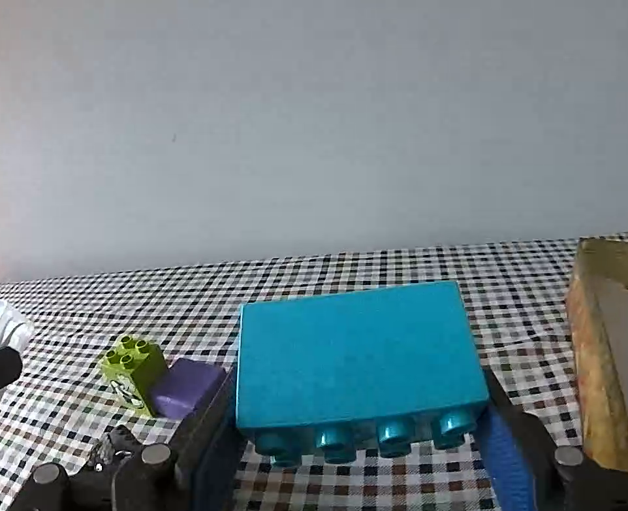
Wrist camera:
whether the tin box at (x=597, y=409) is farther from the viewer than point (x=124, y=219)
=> no
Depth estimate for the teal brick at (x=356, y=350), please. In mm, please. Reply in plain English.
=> The teal brick at (x=356, y=350) sits 97 millimetres from the camera.
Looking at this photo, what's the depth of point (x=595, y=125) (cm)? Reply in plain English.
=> The depth of point (x=595, y=125) is 32.3 centimetres.
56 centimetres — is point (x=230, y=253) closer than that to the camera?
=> yes
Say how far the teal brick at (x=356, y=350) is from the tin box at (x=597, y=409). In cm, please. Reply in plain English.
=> The teal brick at (x=356, y=350) and the tin box at (x=597, y=409) sit about 14.0 centimetres from each other.
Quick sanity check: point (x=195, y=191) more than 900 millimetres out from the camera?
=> no
